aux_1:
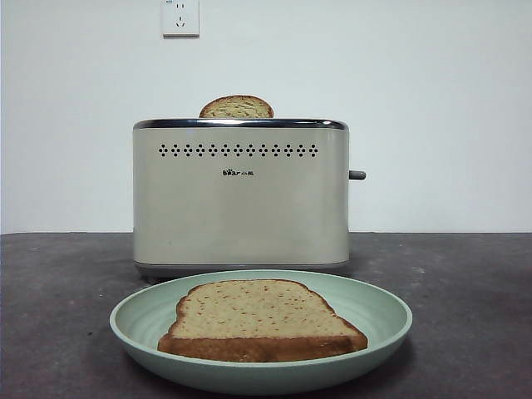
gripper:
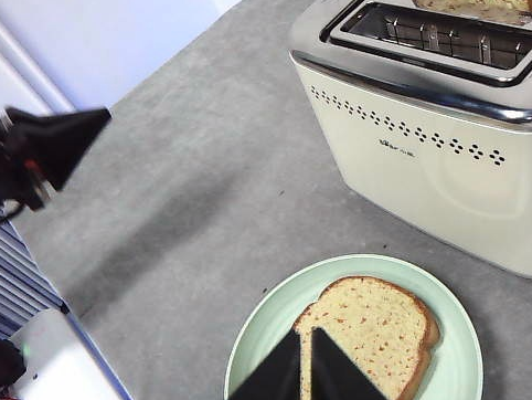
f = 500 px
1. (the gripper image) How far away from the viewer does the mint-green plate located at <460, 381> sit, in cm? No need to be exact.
34
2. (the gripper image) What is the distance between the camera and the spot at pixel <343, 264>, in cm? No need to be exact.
44
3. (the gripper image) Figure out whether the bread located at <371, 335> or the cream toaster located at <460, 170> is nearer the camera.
cream toaster
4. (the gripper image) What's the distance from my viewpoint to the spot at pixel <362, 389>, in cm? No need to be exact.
9
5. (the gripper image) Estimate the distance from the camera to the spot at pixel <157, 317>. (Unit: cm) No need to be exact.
51
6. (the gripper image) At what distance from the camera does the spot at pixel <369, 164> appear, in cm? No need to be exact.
41
